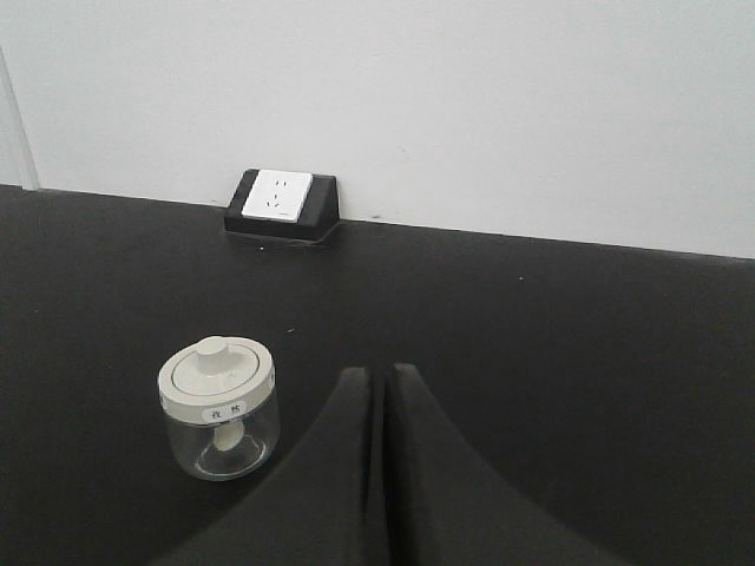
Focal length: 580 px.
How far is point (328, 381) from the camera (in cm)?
53.9
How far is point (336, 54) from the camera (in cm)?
77.9
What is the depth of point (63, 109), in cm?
94.9
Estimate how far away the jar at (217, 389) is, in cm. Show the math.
True span ≈ 10.5 cm
Edges: (209, 338), (232, 477)
Apparent span = √((232 − 209)² + (477 − 338)²) = 141 px
Depth = focal length × true span / apparent span = 580 × 10.5 / 141 = 43.2 cm
